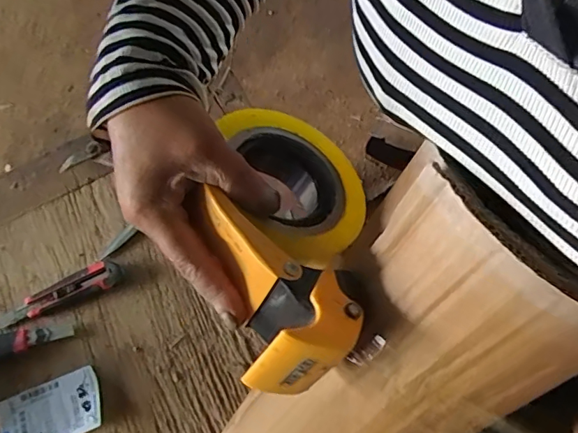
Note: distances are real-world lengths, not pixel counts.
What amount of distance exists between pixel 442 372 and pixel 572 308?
0.07 meters

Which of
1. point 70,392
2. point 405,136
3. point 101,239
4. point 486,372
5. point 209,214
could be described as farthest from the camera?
point 405,136

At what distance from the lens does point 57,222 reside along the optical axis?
2.232 feet

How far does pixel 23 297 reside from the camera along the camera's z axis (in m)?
0.63

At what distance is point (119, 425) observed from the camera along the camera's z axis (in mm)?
579

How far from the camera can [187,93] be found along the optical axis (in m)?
0.27

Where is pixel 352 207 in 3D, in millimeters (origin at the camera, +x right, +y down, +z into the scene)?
(42, -6, 320)

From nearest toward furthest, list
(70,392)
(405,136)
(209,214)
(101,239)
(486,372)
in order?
(486,372), (209,214), (70,392), (101,239), (405,136)

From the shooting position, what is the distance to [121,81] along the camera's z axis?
261 mm

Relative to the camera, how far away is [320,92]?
148.8 cm

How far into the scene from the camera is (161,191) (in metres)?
0.26

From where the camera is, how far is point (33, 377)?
1.954 feet

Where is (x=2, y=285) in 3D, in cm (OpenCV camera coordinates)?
(-38.5, 9.2, 64.2)

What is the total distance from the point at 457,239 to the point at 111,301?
528 mm

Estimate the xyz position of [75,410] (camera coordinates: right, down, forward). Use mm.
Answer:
(-262, 237, 588)

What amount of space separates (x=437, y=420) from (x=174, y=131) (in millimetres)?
212

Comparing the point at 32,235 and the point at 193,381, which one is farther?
the point at 32,235

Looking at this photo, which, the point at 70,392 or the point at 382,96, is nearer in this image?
the point at 382,96

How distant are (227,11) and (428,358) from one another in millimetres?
252

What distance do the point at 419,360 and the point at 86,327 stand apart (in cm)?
50.9

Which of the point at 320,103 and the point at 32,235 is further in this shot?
the point at 320,103

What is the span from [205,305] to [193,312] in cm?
1.8

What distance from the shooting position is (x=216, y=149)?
0.26 metres
